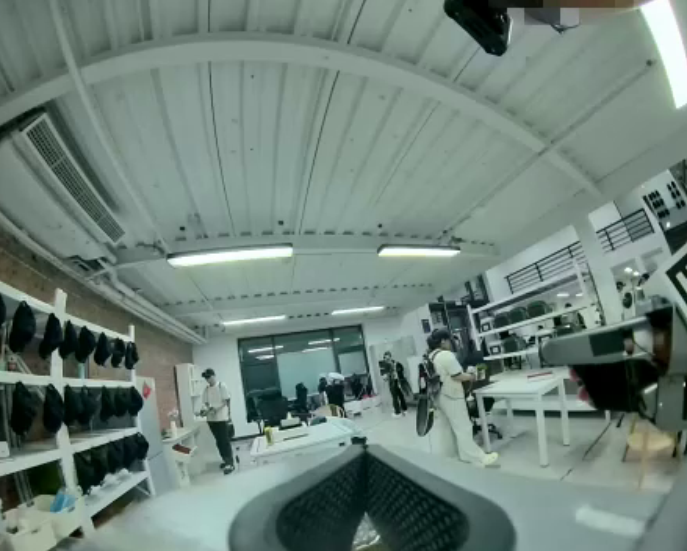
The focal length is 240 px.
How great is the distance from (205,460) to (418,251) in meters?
4.664

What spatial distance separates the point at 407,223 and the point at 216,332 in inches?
187.30

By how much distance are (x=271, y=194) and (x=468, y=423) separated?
2.957 metres

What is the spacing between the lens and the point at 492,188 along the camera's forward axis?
2.375m

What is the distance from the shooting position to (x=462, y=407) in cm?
198.5

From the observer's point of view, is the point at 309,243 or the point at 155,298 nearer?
the point at 309,243

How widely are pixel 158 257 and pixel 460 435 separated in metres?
3.650

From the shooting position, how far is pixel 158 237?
6.378 feet

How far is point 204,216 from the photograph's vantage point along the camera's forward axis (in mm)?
2152

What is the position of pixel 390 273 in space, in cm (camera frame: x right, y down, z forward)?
(85.6, -5.5, 430.3)

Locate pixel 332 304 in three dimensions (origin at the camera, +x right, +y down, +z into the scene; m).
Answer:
(-0.238, 0.617, 5.058)

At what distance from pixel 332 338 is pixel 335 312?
2.457ft

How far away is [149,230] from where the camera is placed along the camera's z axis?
2078mm

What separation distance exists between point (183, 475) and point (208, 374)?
1484 millimetres

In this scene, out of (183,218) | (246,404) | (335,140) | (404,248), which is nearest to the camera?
(335,140)

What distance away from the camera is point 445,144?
1.839m

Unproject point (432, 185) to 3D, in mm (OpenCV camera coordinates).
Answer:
(880, -938, 2306)

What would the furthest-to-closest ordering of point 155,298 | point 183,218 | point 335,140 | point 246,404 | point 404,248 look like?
1. point 246,404
2. point 155,298
3. point 404,248
4. point 183,218
5. point 335,140

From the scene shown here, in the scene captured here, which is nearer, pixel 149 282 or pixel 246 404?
pixel 149 282

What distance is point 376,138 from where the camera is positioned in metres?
1.762

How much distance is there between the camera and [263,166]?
1.833 metres

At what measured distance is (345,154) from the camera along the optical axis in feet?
6.121

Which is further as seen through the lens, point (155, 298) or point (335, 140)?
point (155, 298)
